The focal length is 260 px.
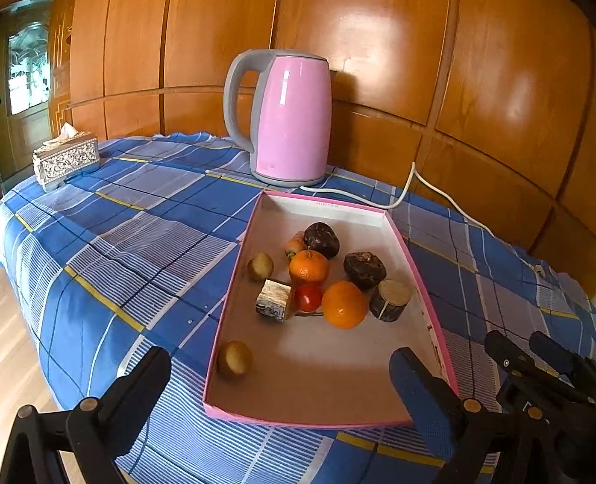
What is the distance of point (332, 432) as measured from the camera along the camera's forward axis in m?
0.145

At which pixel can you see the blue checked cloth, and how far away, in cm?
(119, 247), 26.6 cm

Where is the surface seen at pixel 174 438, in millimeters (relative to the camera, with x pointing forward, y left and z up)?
(141, 92, -147)

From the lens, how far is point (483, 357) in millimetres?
217

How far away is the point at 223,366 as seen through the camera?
155mm

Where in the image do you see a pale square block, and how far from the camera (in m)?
[275,304], 0.199 m

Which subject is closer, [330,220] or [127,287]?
[127,287]

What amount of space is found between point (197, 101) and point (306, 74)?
43.0 centimetres

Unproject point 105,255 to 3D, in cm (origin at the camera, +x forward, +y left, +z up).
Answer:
(25.1, 22.7, -1.0)

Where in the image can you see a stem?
[310, 254]

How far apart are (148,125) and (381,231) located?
31.74 inches

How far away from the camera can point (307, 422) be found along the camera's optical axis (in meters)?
0.148

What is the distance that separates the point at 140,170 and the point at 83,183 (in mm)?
138

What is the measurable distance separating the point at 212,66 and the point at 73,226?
1.759ft

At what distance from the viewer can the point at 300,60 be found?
0.340 m

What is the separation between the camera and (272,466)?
5.07 inches

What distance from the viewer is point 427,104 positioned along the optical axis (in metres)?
0.449

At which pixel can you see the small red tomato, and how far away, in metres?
[308, 296], 0.221 metres

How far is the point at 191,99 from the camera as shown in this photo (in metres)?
0.634

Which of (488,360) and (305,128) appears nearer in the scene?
(488,360)

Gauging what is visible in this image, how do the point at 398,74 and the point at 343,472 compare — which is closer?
the point at 343,472
